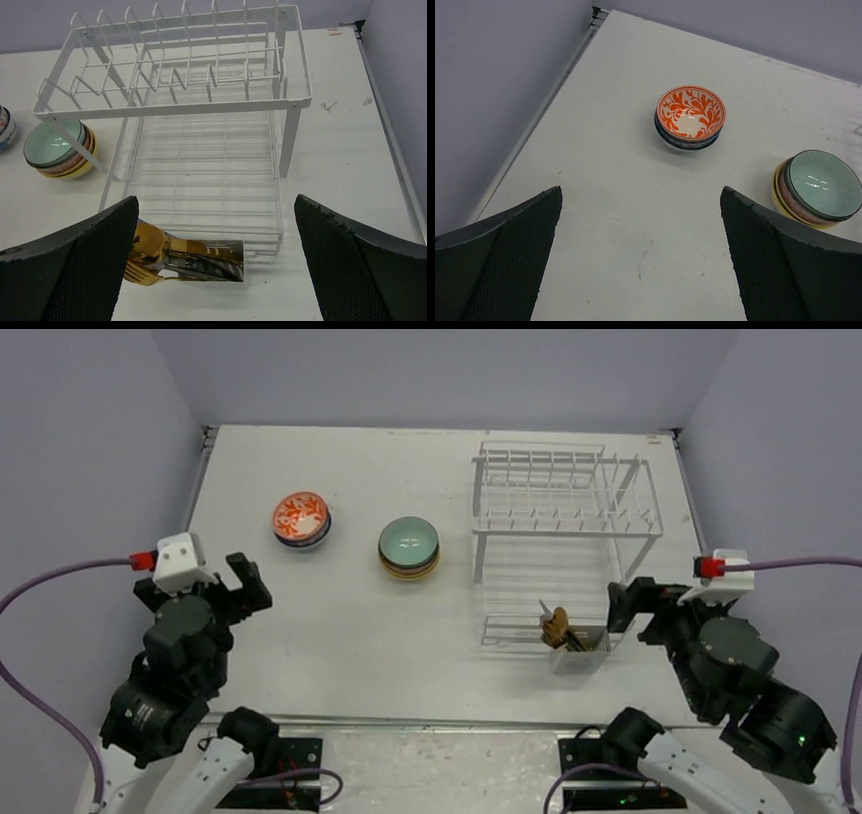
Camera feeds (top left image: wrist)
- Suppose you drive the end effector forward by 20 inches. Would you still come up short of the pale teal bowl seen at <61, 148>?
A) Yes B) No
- B) No
